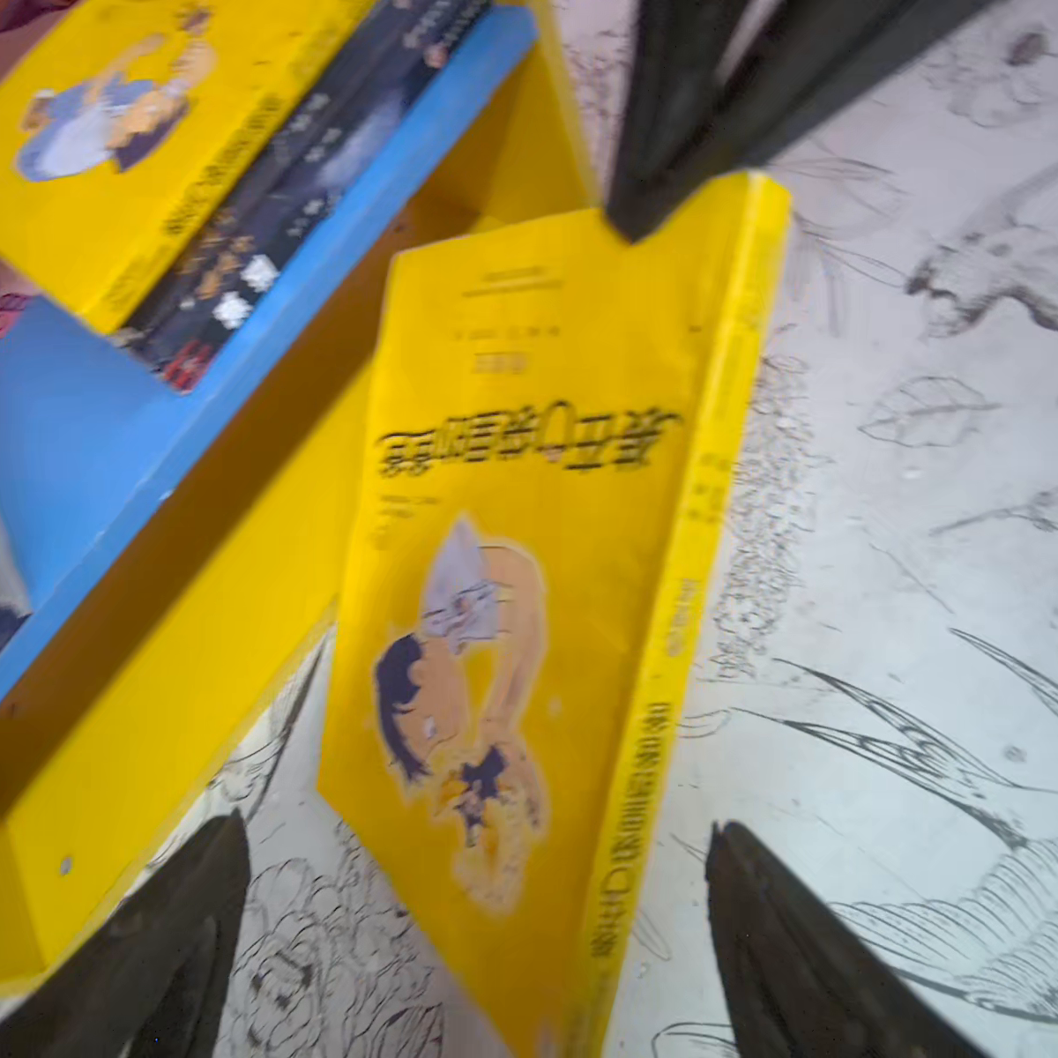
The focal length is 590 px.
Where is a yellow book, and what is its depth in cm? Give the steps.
Location: (567, 354)
Edges: (434, 944), (598, 210)
Apparent size = sqrt((598 - 434)^2 + (944 - 210)^2) = 752 px
True size: about 21.1 cm
Distance from the camera = focal length * true size / apparent size = 590 * 21.1 / 752 = 16.6 cm
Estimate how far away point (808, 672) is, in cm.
24.0
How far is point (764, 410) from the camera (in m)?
0.290
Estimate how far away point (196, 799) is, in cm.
33.8
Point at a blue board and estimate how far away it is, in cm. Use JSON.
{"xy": [85, 438], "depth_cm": 26.0}
